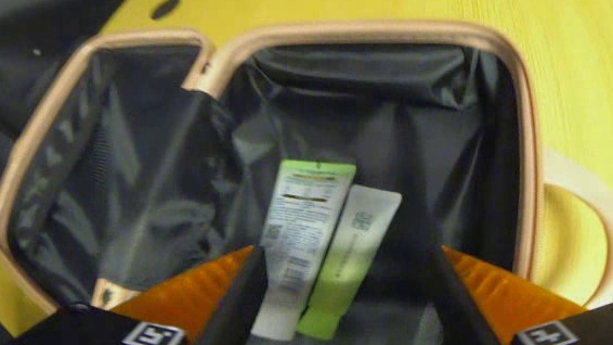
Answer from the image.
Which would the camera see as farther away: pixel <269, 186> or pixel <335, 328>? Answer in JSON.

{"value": "pixel <269, 186>"}

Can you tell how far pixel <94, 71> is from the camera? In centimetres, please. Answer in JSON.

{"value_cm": 32}

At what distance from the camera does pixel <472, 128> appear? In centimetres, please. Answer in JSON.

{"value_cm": 23}

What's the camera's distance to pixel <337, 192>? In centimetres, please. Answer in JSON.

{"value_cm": 24}

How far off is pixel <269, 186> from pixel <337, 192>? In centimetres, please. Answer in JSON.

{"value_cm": 6}

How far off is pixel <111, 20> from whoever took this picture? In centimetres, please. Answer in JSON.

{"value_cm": 47}

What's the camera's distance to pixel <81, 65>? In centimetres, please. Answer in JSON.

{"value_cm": 33}

